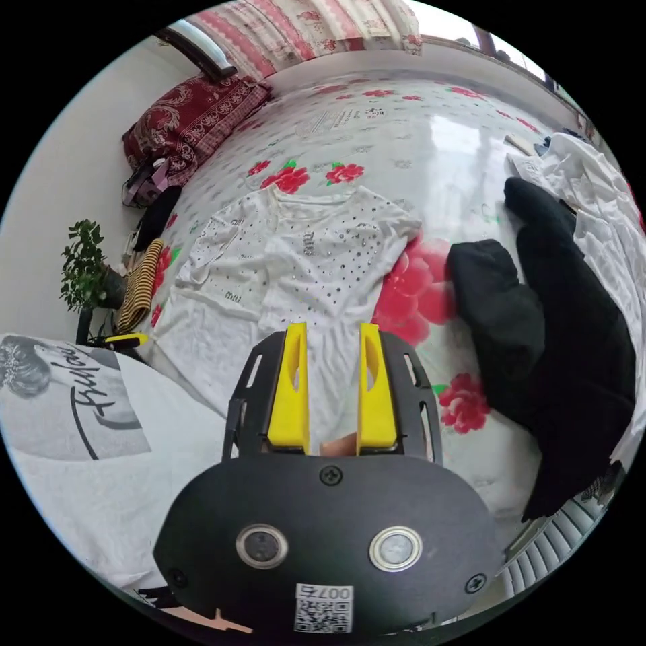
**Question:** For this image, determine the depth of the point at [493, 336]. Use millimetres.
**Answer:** Approximately 138 mm.

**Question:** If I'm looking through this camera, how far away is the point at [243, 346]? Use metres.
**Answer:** About 0.284 m from the camera.

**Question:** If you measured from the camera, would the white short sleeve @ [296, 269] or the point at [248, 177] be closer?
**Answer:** Pretty sure it's the white short sleeve @ [296, 269].

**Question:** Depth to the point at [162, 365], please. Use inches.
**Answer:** The point at [162, 365] sits about 14.2 in away.

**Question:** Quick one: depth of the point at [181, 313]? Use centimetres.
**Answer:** Depth: 36.3 cm.

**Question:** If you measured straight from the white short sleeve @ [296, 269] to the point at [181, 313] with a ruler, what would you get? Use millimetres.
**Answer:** Around 305 mm.

